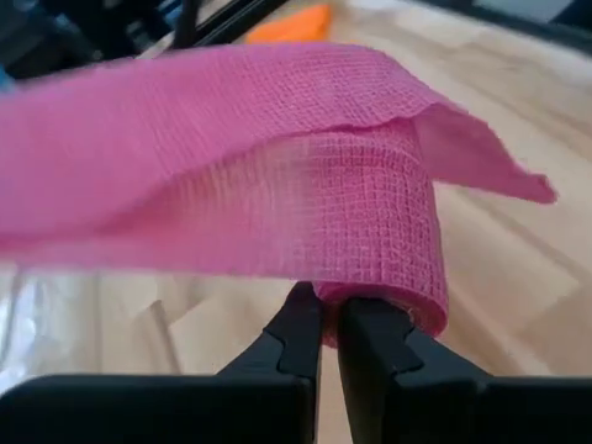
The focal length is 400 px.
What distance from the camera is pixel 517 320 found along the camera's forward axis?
0.682 ft

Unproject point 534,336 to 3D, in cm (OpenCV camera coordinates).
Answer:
(12.1, 5.8, 20.0)

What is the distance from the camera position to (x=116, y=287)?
359mm

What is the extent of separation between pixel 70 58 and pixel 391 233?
506mm

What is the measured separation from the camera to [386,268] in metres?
0.088

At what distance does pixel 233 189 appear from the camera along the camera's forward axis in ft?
0.353

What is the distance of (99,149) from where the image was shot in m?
0.125

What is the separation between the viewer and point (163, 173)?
0.113 m

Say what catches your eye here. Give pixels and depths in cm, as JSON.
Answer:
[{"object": "loose roll", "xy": [371, 234], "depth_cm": 9.1}]

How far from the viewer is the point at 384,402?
64 mm

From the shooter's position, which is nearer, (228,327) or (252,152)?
(252,152)

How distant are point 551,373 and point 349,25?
39.6 centimetres

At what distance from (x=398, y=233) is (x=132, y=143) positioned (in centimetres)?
8.3

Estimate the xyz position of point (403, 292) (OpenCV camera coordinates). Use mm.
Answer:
(24, 16, 87)

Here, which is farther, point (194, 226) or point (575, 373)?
point (575, 373)

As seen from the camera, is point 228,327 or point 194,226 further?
point 228,327

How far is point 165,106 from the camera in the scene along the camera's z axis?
122 millimetres

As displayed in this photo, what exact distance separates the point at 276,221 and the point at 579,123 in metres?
0.253
